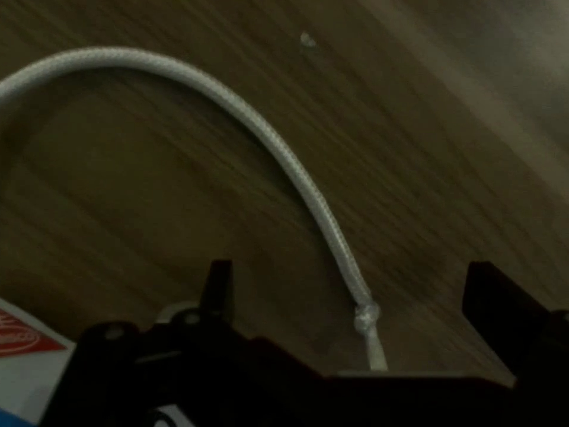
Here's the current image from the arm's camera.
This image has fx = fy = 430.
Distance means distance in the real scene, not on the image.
The direct distance between pixel column 460, row 229 and pixel column 437, row 316 works out to 39 millimeters.
Pixel column 80, row 149 sits 152 millimeters from the camera.
The scene depth at pixel column 406, row 78 is 151 millimeters.
Pixel column 342, row 284 sits 176 millimeters from the camera.
